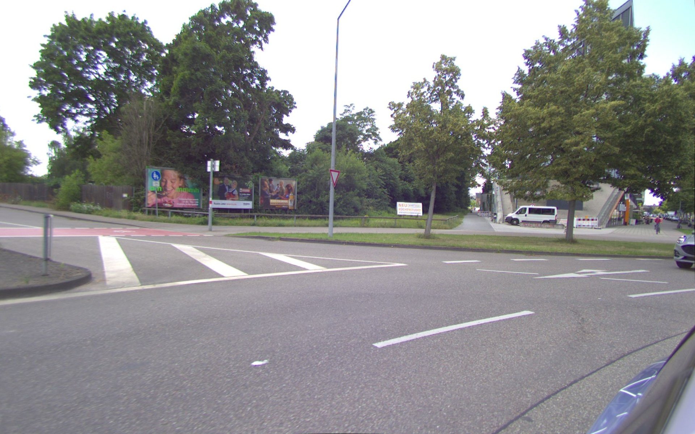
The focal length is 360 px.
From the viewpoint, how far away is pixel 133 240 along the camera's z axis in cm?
1275

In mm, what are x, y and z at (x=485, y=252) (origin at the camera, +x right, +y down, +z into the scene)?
(5353, 1434, 13445)

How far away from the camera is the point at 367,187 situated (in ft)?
139

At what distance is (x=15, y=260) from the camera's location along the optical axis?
23.5ft

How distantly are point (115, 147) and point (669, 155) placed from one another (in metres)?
35.7

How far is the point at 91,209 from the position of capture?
25404 millimetres

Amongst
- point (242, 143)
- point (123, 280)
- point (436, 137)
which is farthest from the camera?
point (242, 143)

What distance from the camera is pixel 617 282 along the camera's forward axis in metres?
8.12

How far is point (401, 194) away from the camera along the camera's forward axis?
5623cm

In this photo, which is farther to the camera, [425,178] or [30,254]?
[425,178]

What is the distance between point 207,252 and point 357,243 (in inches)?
245

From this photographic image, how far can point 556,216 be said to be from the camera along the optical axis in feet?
124

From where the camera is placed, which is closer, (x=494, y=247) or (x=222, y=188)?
(x=494, y=247)

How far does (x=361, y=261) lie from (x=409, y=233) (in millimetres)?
11012

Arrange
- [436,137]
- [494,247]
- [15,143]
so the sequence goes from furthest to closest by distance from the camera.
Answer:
[15,143] → [436,137] → [494,247]

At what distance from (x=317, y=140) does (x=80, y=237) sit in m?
35.0

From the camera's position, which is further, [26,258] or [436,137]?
[436,137]

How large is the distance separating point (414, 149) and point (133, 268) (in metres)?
12.0

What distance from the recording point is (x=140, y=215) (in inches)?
887

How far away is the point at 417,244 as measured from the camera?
14.4m

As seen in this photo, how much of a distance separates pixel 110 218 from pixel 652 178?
29373 mm

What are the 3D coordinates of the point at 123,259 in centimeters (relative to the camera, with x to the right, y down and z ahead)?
(-531, 109, 869)

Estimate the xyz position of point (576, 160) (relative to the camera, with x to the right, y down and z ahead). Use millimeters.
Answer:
(12524, -2733, 19243)
